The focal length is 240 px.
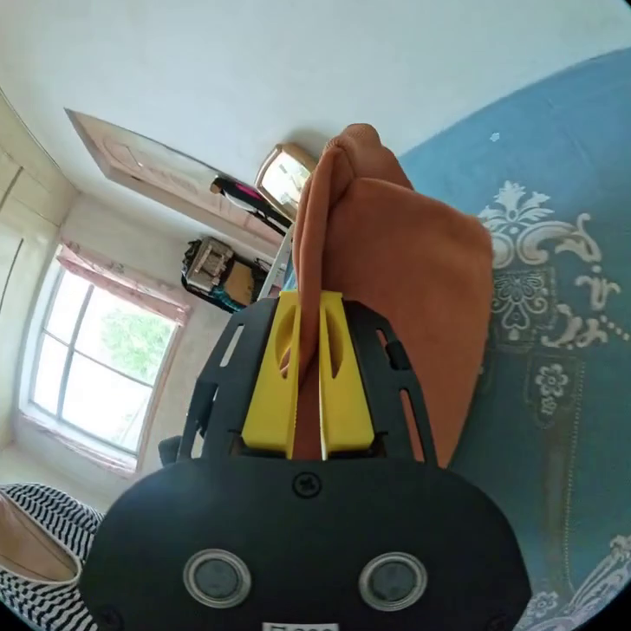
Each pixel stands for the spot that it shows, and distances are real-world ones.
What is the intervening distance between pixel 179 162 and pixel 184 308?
1727 mm

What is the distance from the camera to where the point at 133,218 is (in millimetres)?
2032

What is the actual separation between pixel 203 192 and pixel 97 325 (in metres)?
2.242

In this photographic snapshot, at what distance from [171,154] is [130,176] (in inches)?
34.07

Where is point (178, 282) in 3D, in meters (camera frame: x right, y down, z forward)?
(-1.437, -0.334, 2.307)

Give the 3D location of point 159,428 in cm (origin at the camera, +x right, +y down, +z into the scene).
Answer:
(-183.7, 138.1, 239.6)

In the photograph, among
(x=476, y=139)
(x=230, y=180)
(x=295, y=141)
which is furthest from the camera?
(x=230, y=180)

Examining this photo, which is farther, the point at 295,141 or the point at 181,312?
the point at 181,312

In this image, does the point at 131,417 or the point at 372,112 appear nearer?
the point at 372,112

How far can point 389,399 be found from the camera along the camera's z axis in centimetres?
7.1

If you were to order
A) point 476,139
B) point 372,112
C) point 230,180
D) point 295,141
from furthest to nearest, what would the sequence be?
point 230,180
point 295,141
point 372,112
point 476,139

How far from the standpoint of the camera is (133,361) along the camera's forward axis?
2.333 m

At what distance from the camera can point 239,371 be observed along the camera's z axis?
77 millimetres

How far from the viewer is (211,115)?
1.862 ft

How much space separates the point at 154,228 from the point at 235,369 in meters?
2.804

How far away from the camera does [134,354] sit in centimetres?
233.1

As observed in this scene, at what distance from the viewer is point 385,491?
1.81 inches

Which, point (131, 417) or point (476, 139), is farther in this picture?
point (131, 417)

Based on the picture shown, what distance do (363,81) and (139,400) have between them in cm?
335.0

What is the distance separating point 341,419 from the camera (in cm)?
6.7

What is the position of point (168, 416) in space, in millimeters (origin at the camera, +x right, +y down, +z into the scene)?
(-1702, 1207, 2422)

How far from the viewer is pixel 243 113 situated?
21.08 inches

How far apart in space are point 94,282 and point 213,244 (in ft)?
4.972
